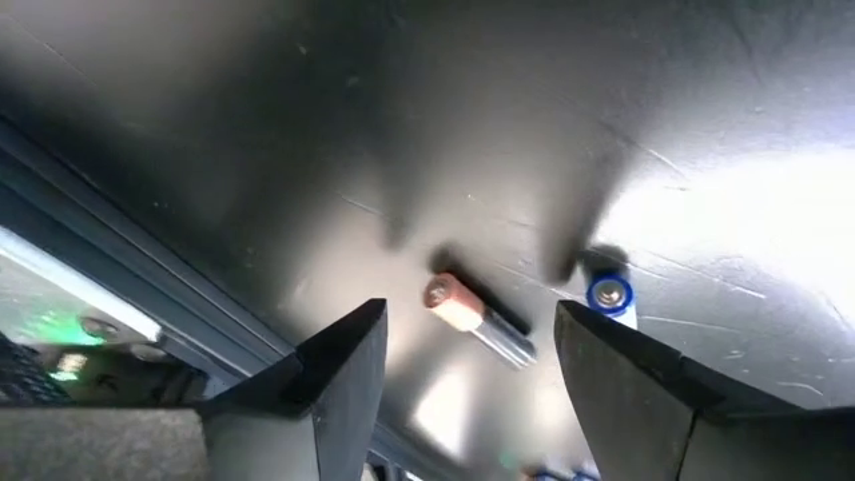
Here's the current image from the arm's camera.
At what distance from the camera does the copper-tipped battery seen at x=476, y=318 appear (centimetres)? -> 11.3
